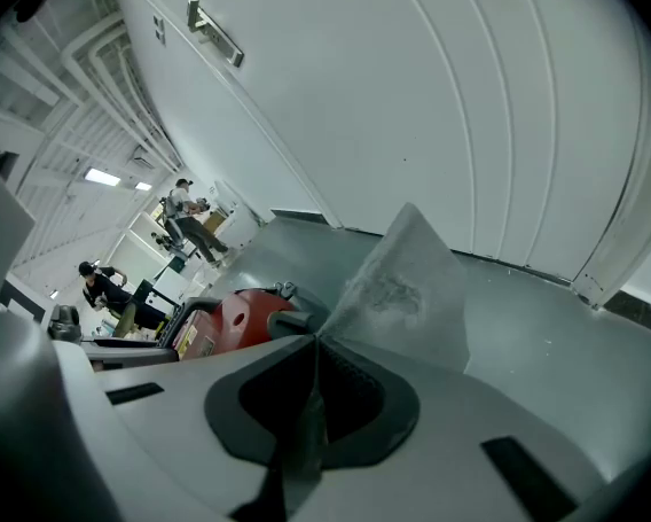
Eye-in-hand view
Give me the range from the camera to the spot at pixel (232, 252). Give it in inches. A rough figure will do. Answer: 106
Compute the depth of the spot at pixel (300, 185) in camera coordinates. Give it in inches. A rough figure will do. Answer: 31
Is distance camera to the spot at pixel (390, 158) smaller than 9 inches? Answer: No
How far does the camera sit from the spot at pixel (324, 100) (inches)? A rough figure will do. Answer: 13
